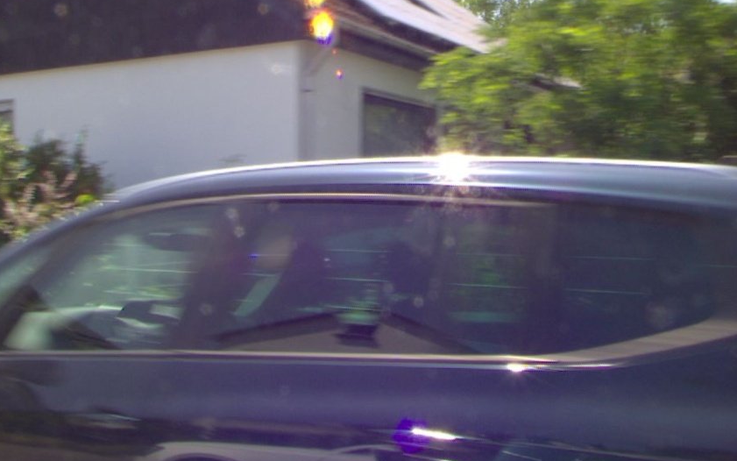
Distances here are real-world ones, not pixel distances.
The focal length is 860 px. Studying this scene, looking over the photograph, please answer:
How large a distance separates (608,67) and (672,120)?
0.90 meters

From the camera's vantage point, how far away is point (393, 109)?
12249mm

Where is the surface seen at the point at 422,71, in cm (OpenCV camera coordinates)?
(69, -194, 1089)

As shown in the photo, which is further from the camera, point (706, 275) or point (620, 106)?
point (620, 106)

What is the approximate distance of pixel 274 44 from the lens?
9.94 metres

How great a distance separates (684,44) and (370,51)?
371 centimetres

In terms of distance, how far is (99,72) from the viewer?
37.6 feet

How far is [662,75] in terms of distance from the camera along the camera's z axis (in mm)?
10401

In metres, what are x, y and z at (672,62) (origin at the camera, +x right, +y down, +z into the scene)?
(3.19, -1.69, 9.02)

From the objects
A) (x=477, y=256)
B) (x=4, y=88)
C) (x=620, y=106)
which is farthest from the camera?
(x=4, y=88)

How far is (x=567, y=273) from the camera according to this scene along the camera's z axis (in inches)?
84.4

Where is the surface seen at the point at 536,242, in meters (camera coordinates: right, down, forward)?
(0.41, 0.03, 2.09)

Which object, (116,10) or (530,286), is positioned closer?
(530,286)

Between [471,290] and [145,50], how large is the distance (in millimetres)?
9563

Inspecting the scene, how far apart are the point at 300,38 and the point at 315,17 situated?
38 cm

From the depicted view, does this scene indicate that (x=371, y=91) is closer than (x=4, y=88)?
Yes

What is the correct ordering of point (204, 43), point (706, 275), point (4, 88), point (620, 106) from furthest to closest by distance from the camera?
point (4, 88), point (204, 43), point (620, 106), point (706, 275)

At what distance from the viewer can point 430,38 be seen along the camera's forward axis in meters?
12.5

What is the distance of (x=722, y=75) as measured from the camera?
30.0 feet

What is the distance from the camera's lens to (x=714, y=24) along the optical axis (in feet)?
28.4

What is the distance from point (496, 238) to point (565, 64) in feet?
32.6

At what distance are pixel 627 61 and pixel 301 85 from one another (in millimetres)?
4667

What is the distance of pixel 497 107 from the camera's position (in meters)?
9.79
